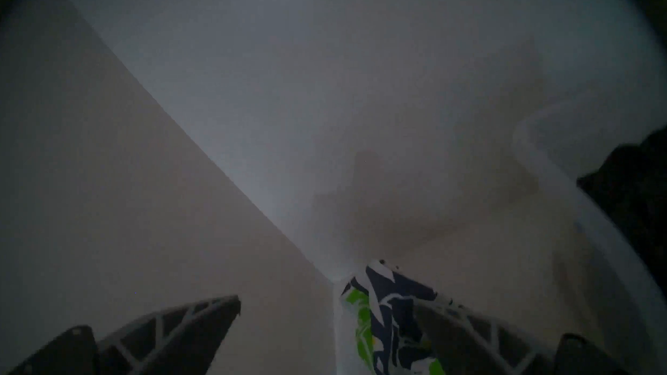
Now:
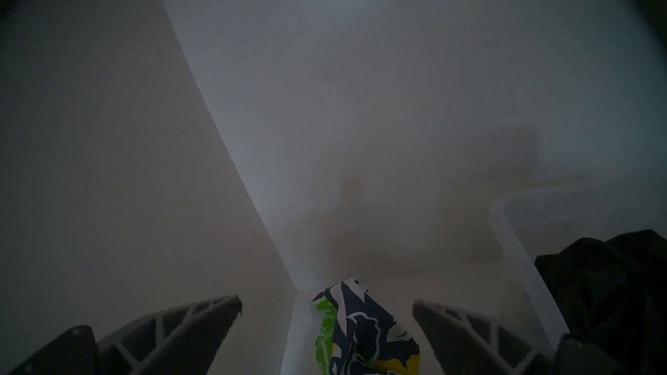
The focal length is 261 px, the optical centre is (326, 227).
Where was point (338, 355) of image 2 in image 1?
[380, 348]
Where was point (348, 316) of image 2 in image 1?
[380, 303]
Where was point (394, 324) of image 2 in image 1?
[435, 296]
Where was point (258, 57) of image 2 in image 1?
[213, 55]
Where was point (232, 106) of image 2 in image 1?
[205, 114]
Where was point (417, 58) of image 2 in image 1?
out of view
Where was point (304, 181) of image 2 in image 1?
[303, 168]
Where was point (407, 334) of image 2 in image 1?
[454, 302]
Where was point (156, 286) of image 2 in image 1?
hidden
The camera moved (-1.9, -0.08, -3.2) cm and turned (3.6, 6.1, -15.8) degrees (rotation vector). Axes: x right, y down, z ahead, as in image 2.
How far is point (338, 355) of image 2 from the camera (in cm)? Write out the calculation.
Match in image 1: (380, 348)
Lens distortion: small
Corrected for the turn = (380, 348) rotated by (-3.6, -6.1, 15.8) degrees = (315, 374)
Parallax in x = 315 - 338 = -23 px
Pixels from centre = 315 - 326 = -11 px
Depth = (focal length * move right - pixels from centre * move ahead) / parallax = (261 * (-1.9) - (-11) * (-3.2)) / (-23) = (-495.9 - 35.2) / (-23) = -531.1 / (-23) = 23.1 cm
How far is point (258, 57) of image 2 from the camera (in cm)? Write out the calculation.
Match in image 1: (213, 55)
Lens distortion: too large to triangulate
Estimated depth: about 33.0 cm
